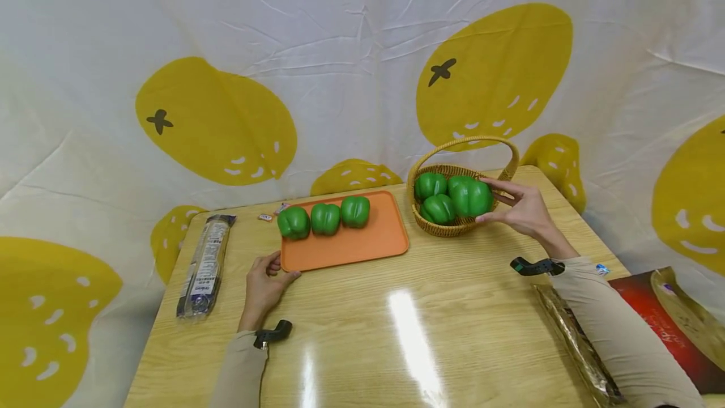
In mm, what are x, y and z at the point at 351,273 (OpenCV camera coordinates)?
(-27, 176, 592)

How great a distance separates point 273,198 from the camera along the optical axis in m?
0.754

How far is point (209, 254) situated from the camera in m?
0.624

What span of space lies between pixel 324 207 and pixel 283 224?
10.5 cm

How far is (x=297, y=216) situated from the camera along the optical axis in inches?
25.06

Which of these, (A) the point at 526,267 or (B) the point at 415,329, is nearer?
(A) the point at 526,267

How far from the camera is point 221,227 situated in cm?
67.8

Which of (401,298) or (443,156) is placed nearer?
(401,298)

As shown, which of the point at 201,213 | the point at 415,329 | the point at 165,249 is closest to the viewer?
the point at 415,329

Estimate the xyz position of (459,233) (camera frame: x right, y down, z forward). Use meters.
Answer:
(0.221, 0.078, 0.607)

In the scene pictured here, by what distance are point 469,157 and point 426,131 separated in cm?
15.2

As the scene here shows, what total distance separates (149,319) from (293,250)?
326 mm

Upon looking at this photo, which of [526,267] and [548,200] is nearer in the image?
[526,267]

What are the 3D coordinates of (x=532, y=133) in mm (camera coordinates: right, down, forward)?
(480, -221, 744)

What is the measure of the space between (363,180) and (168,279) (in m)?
0.551

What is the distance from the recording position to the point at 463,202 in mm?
526

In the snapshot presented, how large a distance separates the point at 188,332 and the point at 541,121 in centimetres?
100.5

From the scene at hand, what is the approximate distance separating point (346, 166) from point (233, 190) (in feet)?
1.053

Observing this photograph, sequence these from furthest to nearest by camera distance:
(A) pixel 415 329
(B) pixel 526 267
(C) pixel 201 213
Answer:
(C) pixel 201 213, (A) pixel 415 329, (B) pixel 526 267

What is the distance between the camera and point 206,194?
0.705 meters

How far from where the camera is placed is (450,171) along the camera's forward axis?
0.703 metres

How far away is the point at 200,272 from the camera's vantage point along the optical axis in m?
0.592

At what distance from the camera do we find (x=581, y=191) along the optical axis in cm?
64.7
